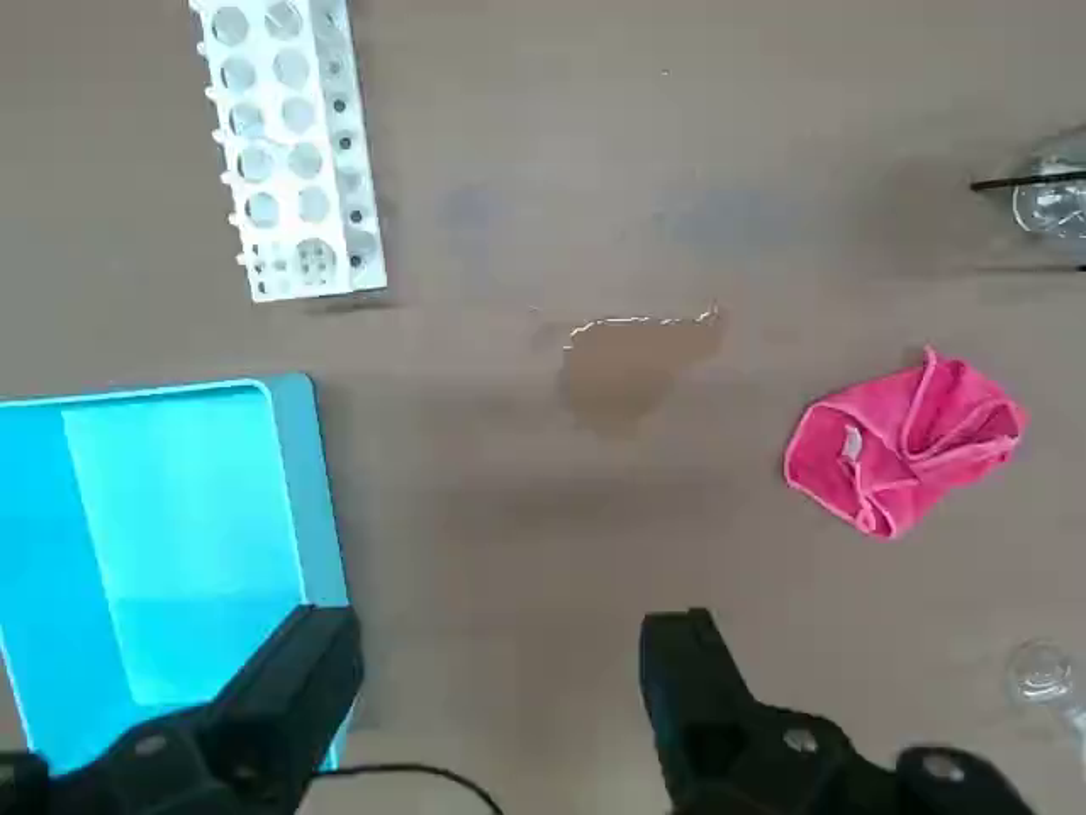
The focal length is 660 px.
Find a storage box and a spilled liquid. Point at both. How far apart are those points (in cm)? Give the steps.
Storage box: pixel (162, 544), depth ≈ 58.4 cm
Spilled liquid: pixel (637, 357), depth ≈ 54.3 cm
Offset across the image ≈ 45.0 cm
Depth offset = 58.4 - 54.3 = 4.1 cm
Total distance = sqrt(offset across the image^2 + depth offset^2) = sqrt(45.0^2 + 4.1^2) = 45.2 cm
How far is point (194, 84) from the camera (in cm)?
50.5
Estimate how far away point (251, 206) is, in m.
0.432
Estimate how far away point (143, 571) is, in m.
0.590
